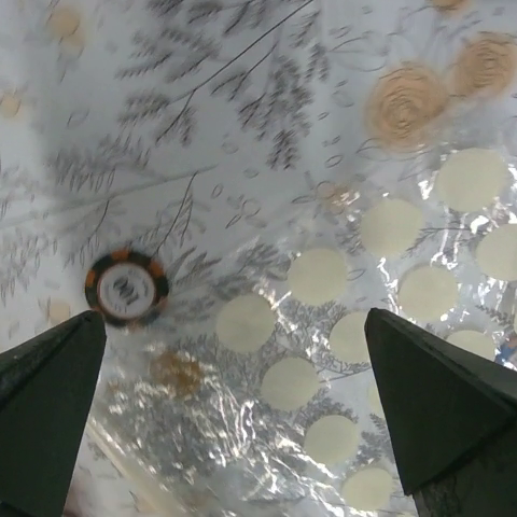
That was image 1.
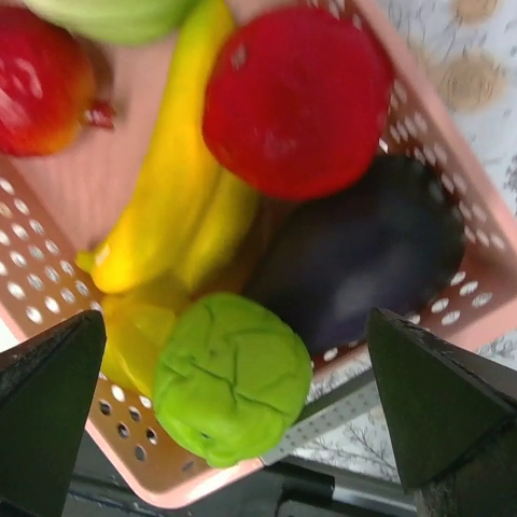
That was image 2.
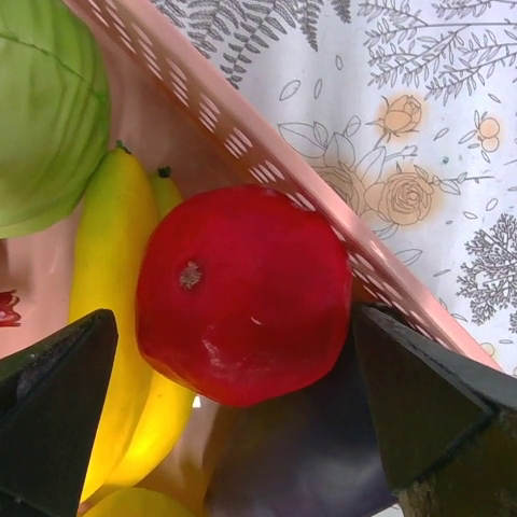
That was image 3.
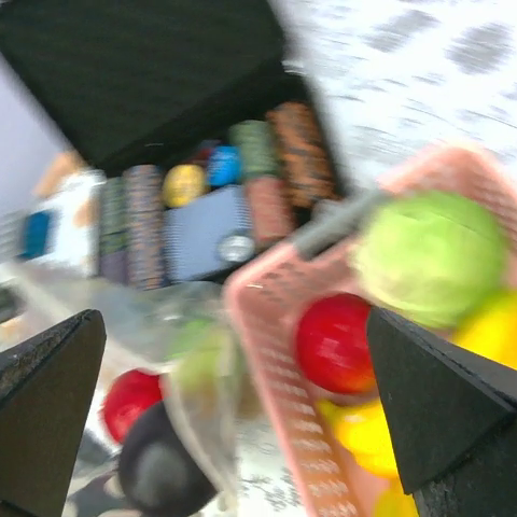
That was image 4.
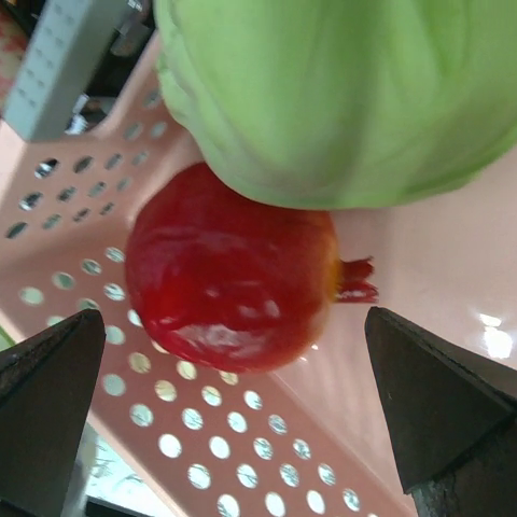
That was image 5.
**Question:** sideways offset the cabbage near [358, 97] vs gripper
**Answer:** 2.3 cm right

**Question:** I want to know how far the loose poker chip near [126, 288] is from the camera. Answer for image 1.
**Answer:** 22.5 cm

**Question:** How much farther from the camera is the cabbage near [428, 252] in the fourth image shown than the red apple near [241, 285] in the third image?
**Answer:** 15.8 cm

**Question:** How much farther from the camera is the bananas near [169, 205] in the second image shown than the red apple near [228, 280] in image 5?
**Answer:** 7.6 cm

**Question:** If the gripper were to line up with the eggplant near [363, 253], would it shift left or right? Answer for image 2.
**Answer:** right

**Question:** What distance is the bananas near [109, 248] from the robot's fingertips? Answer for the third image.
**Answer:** 5.2 cm

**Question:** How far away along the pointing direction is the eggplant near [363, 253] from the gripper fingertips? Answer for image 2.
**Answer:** 4.7 cm

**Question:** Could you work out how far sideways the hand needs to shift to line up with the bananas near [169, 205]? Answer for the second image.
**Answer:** 3.0 cm left

